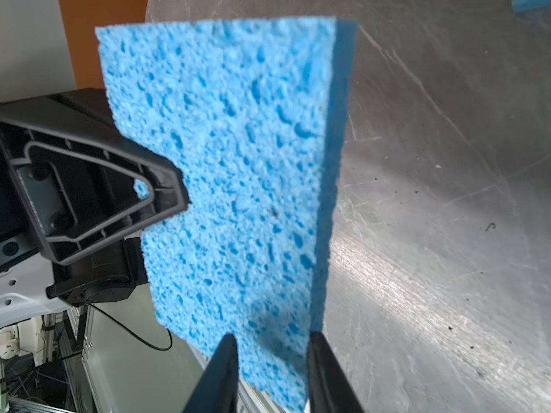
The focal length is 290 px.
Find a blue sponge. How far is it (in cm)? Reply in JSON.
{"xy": [227, 95], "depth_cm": 8.2}
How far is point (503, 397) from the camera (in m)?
0.176
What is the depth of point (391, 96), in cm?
22.1
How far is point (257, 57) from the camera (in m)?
0.072
